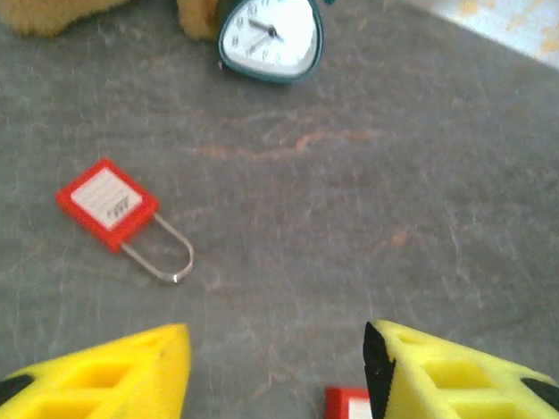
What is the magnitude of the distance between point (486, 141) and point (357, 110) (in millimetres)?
163

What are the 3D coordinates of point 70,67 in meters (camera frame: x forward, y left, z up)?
(0.255, 0.155, 0.105)

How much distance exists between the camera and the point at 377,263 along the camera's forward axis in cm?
27.7

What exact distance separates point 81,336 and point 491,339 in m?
0.299

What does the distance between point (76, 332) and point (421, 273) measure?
0.249 m

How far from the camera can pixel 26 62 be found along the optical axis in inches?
9.62

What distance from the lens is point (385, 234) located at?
0.956ft

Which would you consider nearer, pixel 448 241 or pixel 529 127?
pixel 448 241

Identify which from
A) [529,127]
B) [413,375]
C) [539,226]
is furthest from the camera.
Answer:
[529,127]

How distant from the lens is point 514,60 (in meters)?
0.492

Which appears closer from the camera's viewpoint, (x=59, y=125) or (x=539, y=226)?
(x=59, y=125)

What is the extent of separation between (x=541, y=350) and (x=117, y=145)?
37.7 centimetres

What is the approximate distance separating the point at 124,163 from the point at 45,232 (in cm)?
6.6

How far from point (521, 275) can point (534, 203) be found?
98 millimetres

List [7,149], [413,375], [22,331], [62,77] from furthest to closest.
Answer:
[62,77] > [7,149] > [22,331] > [413,375]

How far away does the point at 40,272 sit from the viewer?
0.196 metres

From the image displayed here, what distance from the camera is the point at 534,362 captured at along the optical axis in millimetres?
290

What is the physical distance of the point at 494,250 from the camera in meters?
0.327

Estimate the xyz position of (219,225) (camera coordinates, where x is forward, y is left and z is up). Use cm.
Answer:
(24.5, 4.2, -1.1)

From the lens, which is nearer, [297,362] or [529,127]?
[297,362]

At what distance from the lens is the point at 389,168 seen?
0.323 metres

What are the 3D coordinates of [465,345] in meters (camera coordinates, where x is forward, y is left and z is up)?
(0.274, -0.145, -0.106)

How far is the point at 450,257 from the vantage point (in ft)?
1.001
